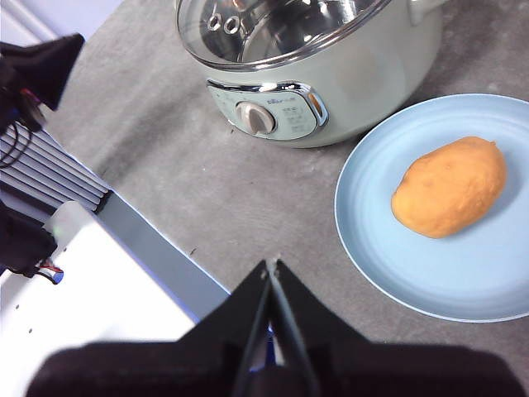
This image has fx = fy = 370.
With the gripper fingers opening to 3 cm, is the potato narrow enough to fit between them?
Answer:
No
which direction does the lid need to be dragged to reach the plate at (469, 275), right or left?
Answer:
right
The lid is the destination. Which way should the potato be pushed: left or right?
Answer:
left
Using the potato as the baseline, is the lid closer to the camera or farther from it?
Answer:
farther
To get to the lid, what vertical direction in the photo does the plate at (469, 275) need to move in?
Answer:
up
As the frame is displayed, does the potato sit down or up from the lid?
Answer:
down
